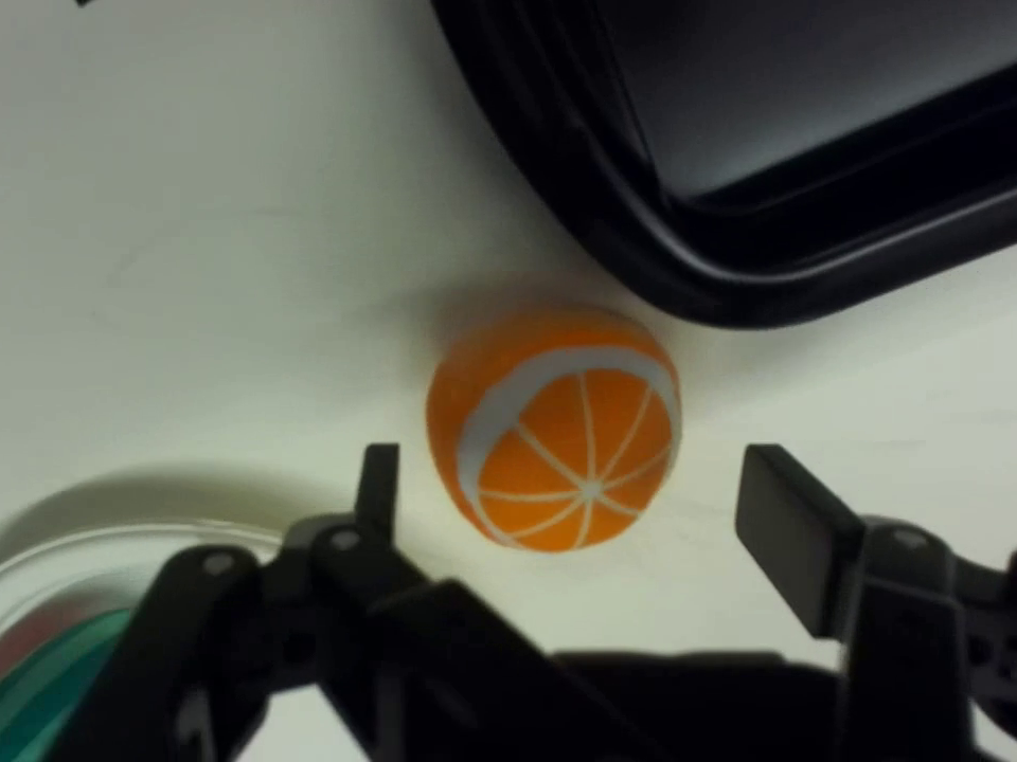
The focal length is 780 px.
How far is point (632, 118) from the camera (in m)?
0.156
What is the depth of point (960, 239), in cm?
14.4
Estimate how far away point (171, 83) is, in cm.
16.8
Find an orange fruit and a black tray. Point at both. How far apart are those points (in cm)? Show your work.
Orange fruit: pixel (559, 439), depth ≈ 15.8 cm
Black tray: pixel (810, 107), depth ≈ 16.2 cm
Gap in the image plane ≈ 8.7 cm
Depth gap = 16.2 − 15.8 = 0.4 cm
Total distance = √(gap in the image plane² + depth gap²) = √(8.7² + 0.4²) = 8.7 cm
